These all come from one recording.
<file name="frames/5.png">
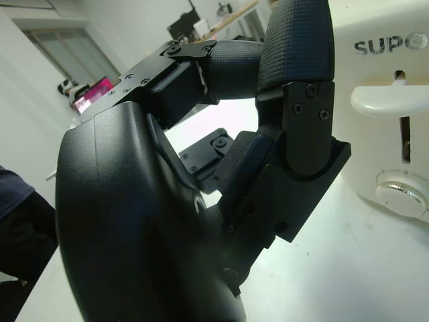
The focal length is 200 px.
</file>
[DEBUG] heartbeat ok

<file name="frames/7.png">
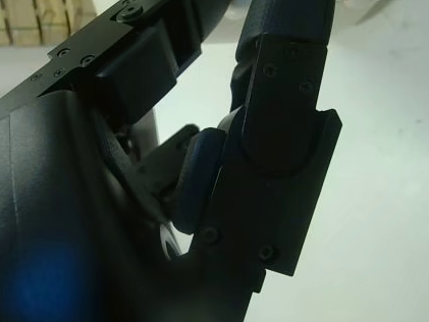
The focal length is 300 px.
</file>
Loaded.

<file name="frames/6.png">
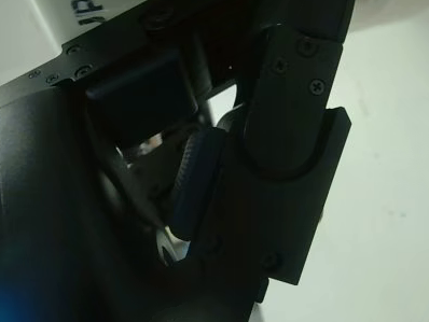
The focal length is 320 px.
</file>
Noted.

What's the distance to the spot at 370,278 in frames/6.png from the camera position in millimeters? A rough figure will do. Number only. 185
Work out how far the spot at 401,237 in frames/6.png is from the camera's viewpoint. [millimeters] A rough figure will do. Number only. 158
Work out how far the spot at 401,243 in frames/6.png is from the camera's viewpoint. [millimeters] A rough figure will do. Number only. 159
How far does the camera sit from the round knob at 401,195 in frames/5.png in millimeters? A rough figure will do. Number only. 115
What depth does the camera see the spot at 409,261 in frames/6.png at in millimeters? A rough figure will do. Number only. 157
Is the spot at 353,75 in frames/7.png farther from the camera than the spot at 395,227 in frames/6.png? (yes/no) Yes
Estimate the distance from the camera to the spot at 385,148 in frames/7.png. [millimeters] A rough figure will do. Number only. 193
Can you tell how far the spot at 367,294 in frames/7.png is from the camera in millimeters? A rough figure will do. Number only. 227
